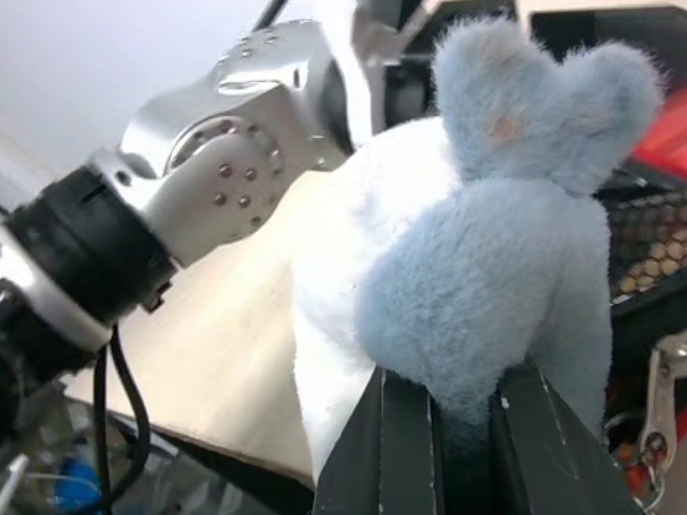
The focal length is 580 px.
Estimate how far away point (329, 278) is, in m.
0.095
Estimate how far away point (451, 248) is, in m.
0.078
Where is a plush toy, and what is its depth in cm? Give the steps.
Pixel: (452, 253)
Edges: (436, 401), (508, 20)
Span in the image = sqrt((508 - 436)**2 + (401 - 20)**2) = 388 px
Real span ~ 5.6 cm
Distance from the camera = focal length * real span / span in the image = 580 * 5.6 / 388 = 8.4 cm
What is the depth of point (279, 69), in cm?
21.5
